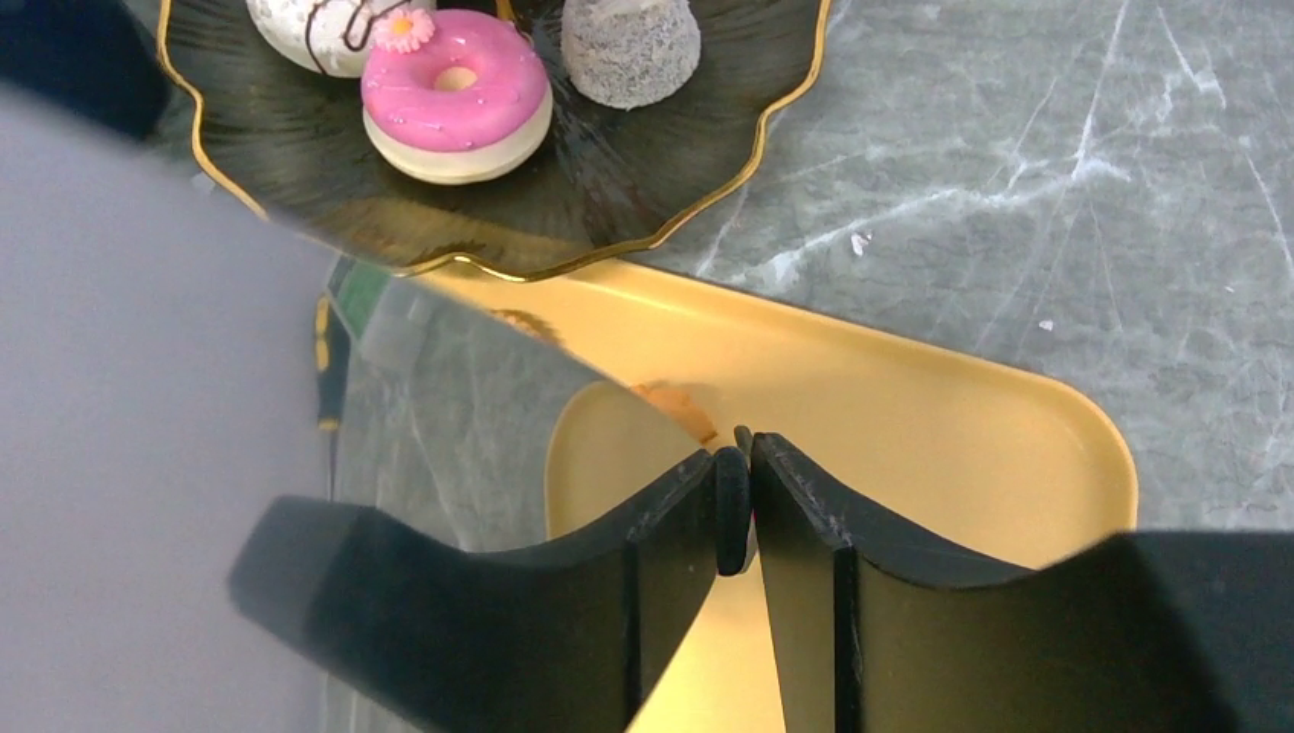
Give your best guess for how wide the pink donut located at [455, 92] is.
62 millimeters
distance from camera to the white drizzled donut located at [298, 34]?
241 millimeters
